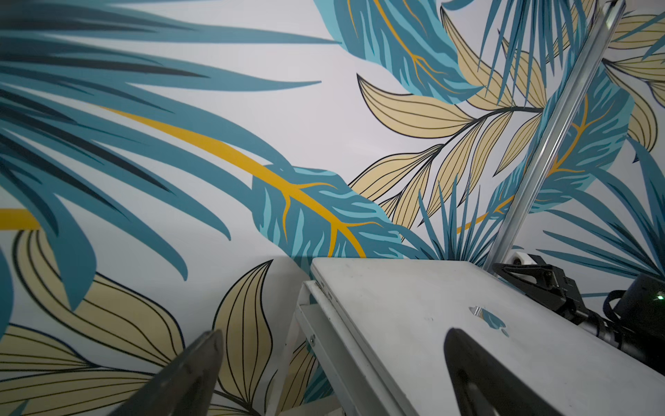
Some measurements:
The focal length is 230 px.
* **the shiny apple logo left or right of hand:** right
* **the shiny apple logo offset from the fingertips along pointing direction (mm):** 107
